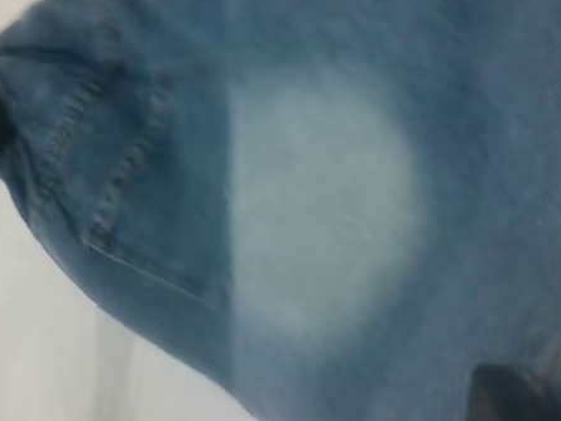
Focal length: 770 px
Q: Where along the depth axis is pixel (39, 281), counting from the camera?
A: 67.4 centimeters
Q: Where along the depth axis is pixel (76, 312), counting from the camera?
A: 60.1 centimeters
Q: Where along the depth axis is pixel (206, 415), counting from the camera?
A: 43.8 centimeters
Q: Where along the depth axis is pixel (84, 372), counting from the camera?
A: 59.2 centimeters
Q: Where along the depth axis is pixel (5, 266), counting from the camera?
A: 75.9 centimeters
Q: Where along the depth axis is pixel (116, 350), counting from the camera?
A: 53.7 centimeters
